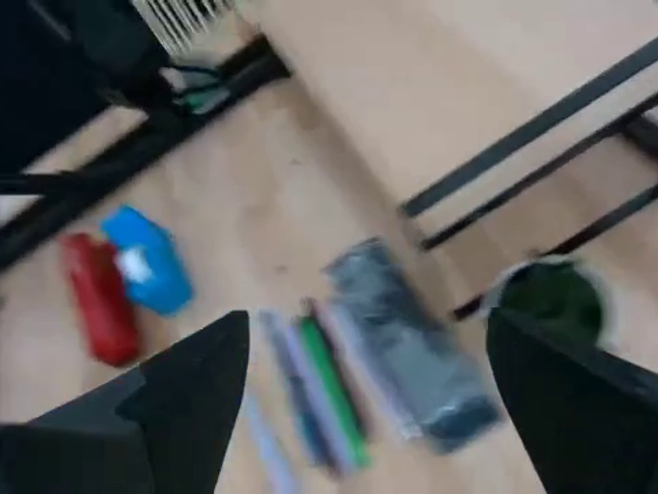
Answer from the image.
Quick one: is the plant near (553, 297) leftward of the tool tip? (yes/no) No
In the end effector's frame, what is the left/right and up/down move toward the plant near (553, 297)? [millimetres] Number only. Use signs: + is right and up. 128, -66
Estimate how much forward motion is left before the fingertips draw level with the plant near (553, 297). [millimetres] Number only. 148
